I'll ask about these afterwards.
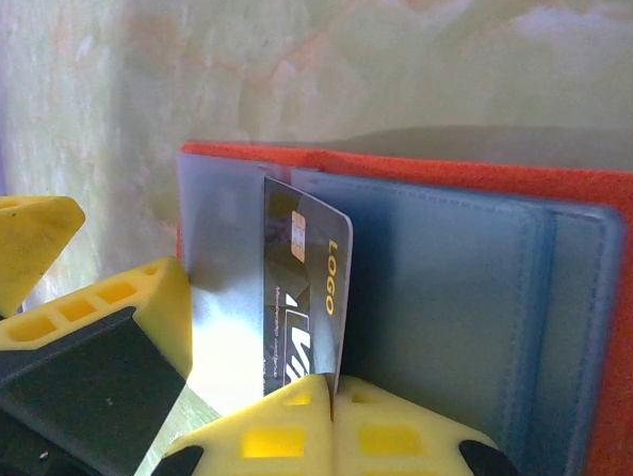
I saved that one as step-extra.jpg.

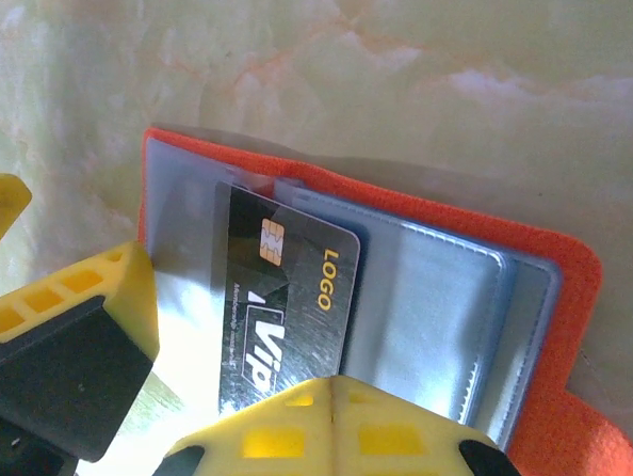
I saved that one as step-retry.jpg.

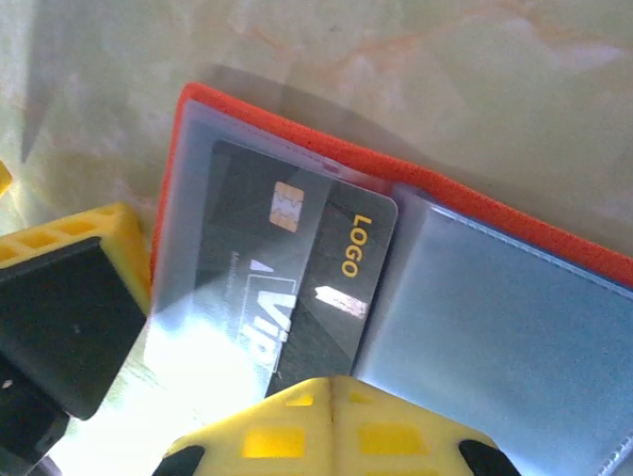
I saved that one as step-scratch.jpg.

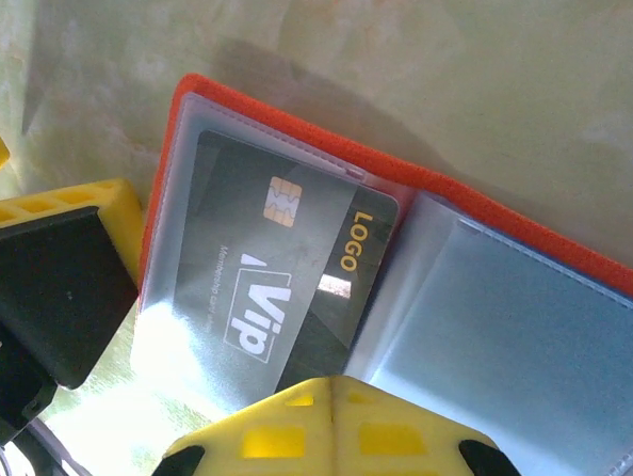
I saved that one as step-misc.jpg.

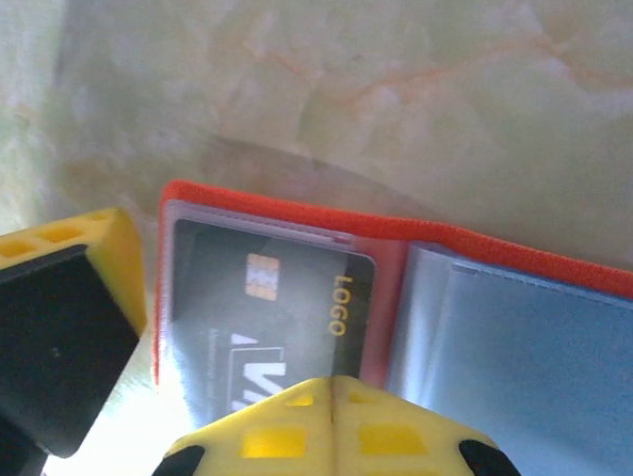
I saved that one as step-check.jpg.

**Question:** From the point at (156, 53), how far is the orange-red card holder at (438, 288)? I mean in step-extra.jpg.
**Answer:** I get 146 millimetres.

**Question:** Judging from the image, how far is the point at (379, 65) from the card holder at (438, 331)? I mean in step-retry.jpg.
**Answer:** Approximately 62 millimetres.

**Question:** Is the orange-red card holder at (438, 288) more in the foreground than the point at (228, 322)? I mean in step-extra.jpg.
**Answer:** Yes.

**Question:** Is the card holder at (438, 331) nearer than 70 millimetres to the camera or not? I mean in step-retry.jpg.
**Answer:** No.

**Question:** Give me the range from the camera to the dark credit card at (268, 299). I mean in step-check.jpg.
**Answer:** The depth is 108 millimetres.

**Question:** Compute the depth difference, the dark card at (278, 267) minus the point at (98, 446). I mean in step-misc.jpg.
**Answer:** Close to -125 millimetres.

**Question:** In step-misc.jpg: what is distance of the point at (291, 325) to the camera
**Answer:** Its depth is about 106 millimetres.

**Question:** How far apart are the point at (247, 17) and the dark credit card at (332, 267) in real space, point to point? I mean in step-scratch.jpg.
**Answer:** About 74 millimetres apart.

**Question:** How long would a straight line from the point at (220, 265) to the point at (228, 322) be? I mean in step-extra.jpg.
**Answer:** Looks like 20 millimetres.

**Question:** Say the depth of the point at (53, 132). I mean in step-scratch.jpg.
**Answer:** About 180 millimetres.

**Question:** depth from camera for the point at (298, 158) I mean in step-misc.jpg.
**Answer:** Approximately 99 millimetres.

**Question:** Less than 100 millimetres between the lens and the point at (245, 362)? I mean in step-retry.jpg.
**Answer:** No.

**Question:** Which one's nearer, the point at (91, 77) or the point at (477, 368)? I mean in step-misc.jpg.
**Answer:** The point at (477, 368) is the nearer one.

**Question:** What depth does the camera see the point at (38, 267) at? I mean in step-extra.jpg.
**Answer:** Around 205 millimetres.

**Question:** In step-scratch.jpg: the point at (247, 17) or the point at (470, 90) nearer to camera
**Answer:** The point at (470, 90) is closer.

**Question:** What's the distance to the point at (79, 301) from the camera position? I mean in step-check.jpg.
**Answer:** It's roughly 107 millimetres from the lens.

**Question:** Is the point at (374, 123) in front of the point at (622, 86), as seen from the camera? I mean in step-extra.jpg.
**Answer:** No.

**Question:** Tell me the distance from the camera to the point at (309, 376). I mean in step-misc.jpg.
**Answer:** I'd estimate 107 millimetres.

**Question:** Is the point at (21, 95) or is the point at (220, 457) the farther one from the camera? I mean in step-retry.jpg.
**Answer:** The point at (21, 95) is the more distant one.

